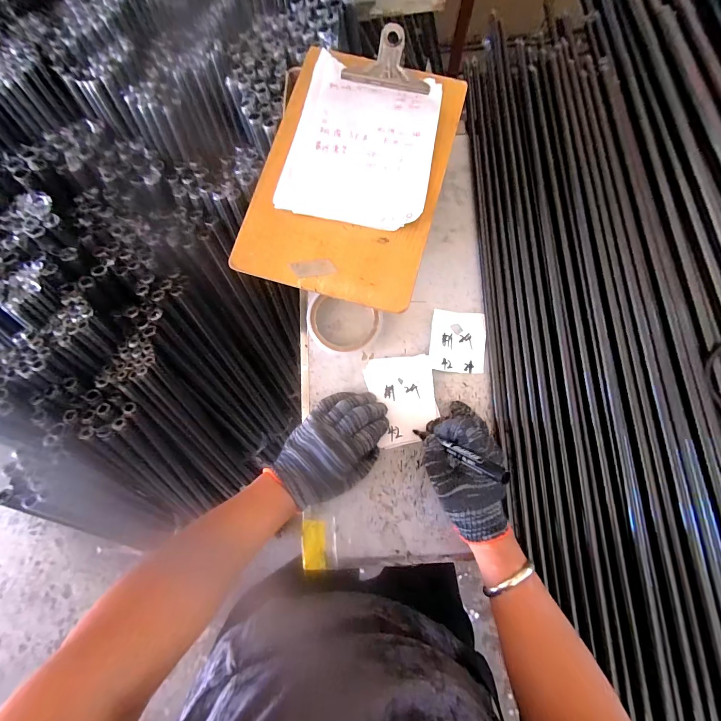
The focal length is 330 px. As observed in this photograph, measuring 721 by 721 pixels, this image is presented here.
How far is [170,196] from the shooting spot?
0.562 metres

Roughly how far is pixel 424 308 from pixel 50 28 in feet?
2.404

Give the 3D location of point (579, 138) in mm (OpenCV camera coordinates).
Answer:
(297, -300, 447)

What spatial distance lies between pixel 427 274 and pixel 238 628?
0.487 meters

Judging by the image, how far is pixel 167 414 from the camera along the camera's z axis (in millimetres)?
565

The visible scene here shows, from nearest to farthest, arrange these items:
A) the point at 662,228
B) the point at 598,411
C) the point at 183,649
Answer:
1. the point at 183,649
2. the point at 598,411
3. the point at 662,228

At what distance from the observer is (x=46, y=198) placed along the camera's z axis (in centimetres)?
51.6

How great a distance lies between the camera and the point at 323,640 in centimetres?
30.0

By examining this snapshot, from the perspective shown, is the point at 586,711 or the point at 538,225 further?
the point at 538,225

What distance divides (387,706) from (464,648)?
0.611 feet

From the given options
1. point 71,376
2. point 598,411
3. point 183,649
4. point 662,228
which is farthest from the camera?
point 71,376

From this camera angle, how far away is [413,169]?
352mm

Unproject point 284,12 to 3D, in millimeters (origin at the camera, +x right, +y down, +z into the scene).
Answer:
(-114, -523, 497)

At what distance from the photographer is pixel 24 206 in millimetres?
527

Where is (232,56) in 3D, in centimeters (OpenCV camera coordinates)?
(-19.3, -45.6, 49.7)

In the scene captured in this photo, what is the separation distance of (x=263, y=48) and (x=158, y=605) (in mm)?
706

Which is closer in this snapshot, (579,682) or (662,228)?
(579,682)

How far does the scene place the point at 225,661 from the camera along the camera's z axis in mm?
334

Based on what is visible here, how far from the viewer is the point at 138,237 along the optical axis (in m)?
0.557

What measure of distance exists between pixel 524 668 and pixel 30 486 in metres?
0.629

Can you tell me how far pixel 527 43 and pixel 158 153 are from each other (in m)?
0.611

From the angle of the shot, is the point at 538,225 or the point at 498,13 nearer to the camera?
the point at 538,225

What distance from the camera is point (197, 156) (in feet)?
1.897
